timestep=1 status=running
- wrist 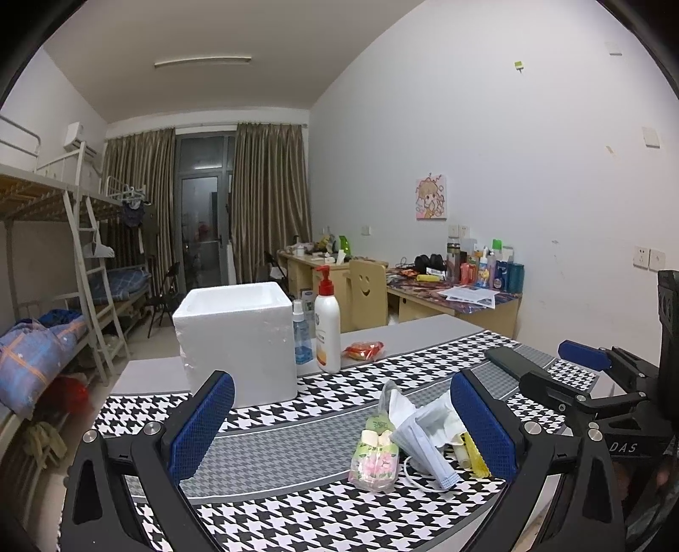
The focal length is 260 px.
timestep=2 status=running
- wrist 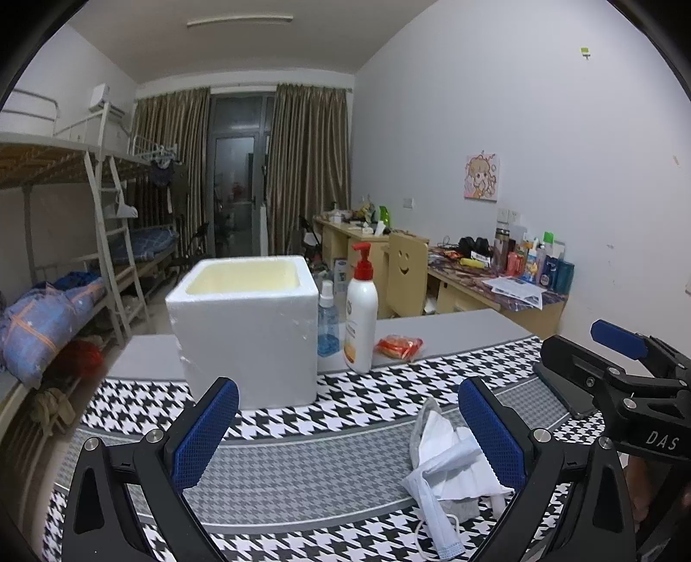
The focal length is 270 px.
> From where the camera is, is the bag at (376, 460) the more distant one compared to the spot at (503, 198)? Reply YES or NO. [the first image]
NO.
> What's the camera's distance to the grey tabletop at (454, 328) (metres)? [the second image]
About 0.58 m.
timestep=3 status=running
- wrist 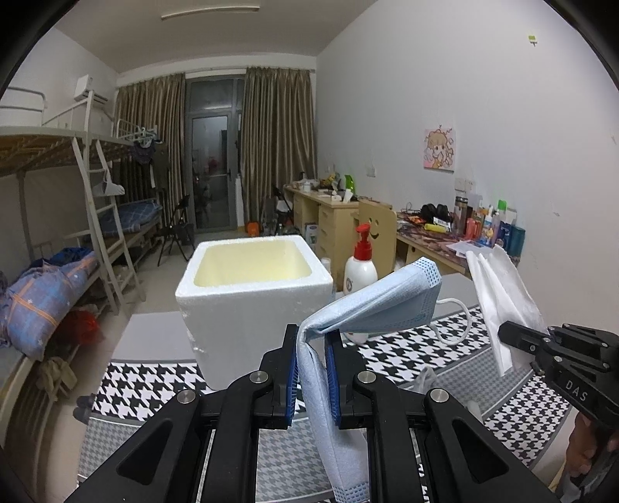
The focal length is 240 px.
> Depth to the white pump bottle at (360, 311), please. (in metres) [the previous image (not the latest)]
About 0.38 m.
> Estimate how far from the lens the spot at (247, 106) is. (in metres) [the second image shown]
About 2.93 m.
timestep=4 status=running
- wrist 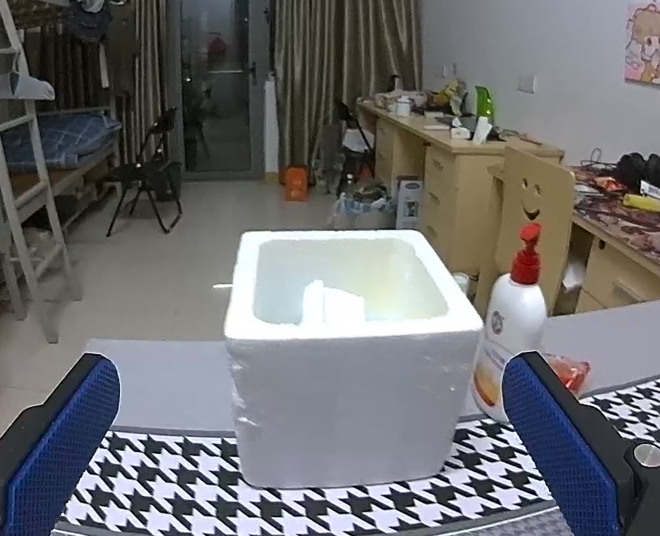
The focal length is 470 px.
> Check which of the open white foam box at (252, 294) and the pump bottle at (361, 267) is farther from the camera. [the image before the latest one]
The pump bottle.
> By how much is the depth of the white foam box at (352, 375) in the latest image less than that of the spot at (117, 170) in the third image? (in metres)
2.27 m.
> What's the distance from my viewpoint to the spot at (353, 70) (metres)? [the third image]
About 2.04 m.
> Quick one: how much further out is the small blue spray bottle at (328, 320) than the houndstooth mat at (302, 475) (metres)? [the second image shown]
About 0.20 m.
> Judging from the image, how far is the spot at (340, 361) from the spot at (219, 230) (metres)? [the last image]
About 2.69 m.
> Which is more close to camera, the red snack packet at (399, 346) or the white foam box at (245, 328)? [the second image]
The white foam box.
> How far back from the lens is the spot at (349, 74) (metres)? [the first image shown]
About 2.30 m.
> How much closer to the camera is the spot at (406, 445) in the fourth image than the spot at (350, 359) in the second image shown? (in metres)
0.07 m.
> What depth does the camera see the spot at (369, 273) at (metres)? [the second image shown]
About 0.38 m.
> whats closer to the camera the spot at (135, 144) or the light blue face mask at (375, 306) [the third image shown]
The light blue face mask at (375, 306).
